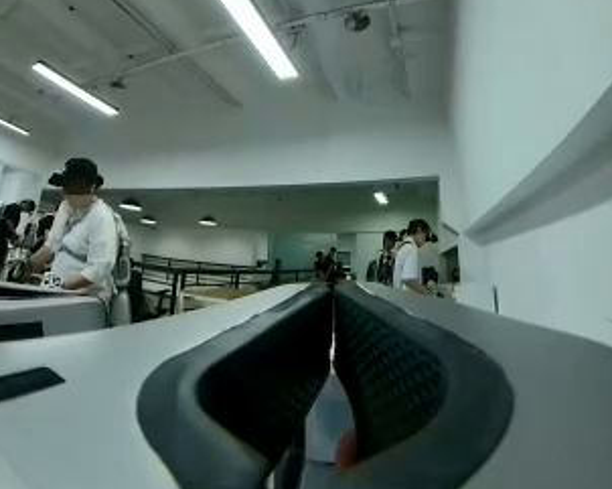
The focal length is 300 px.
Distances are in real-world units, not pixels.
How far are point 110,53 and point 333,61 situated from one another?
113.85 inches

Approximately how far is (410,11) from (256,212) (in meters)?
3.95

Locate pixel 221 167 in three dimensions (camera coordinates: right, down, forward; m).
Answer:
(-1.119, -0.959, 3.908)

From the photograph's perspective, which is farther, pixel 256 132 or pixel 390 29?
pixel 256 132

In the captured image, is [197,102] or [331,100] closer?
[331,100]

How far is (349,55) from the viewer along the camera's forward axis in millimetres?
2528

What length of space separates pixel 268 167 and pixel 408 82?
76.29 inches

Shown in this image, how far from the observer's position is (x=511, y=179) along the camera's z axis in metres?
1.06

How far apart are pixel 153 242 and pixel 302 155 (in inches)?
143.39

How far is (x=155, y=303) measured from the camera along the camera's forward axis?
3.67 meters

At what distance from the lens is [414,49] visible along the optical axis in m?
2.17

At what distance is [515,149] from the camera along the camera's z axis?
37.59 inches

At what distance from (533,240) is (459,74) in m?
1.33

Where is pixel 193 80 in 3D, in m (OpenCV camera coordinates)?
(-1.513, -1.994, 3.442)

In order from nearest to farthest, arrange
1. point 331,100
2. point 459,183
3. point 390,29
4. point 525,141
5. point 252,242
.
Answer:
point 525,141 → point 390,29 → point 459,183 → point 331,100 → point 252,242

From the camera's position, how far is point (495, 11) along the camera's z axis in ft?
2.60

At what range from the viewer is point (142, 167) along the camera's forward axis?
440.1 centimetres

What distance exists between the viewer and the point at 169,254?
555.1cm

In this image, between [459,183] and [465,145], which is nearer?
[465,145]

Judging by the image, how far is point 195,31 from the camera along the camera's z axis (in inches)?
97.70

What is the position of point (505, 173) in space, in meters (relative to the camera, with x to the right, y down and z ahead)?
(0.858, -0.255, 1.138)

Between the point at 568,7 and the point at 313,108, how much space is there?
132.50 inches

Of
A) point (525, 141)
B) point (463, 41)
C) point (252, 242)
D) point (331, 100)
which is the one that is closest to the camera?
point (525, 141)
